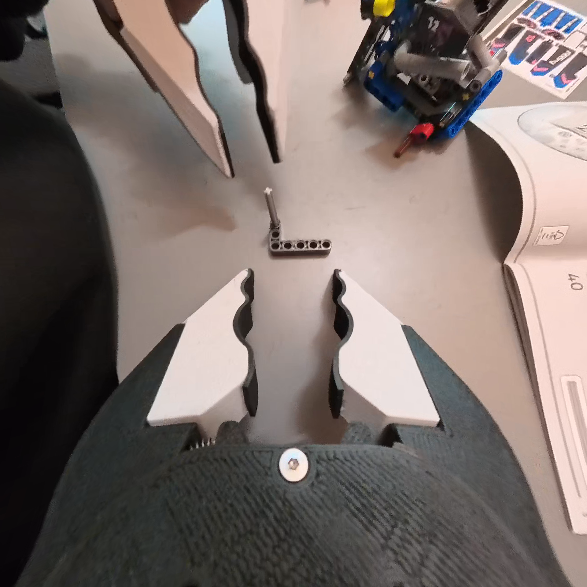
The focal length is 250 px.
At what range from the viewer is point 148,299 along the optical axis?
0.523 feet

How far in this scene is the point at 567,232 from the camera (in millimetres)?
138

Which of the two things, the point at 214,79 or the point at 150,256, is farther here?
the point at 214,79

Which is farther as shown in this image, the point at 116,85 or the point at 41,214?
the point at 116,85

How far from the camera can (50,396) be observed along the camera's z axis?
0.120 metres

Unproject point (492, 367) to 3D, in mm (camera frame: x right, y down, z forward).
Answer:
(111, 41, 137)

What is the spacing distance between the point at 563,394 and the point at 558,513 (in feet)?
0.185

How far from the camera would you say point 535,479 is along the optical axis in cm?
12.3

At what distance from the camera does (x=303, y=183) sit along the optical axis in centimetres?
17.5

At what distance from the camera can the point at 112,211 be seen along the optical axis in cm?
17.8

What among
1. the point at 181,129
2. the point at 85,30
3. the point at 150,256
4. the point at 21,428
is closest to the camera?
the point at 21,428

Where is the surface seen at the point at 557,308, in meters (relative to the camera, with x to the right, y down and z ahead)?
(0.147, 0.009, 0.137)

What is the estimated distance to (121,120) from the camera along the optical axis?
19.8cm

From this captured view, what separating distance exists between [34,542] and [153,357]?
0.126 m

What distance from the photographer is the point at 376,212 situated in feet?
0.544

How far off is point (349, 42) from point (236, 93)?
0.105 meters

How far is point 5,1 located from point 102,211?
13.7cm

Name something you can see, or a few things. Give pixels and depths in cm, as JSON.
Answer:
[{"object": "small grey L-shaped beam", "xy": [298, 245], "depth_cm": 16.1}, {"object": "sticker sheet", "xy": [546, 47], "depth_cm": 19.2}, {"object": "brown axle", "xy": [402, 149], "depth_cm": 17.1}, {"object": "grey axle", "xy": [271, 204], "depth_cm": 14.8}, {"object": "grey table", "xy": [397, 254], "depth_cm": 15.7}]
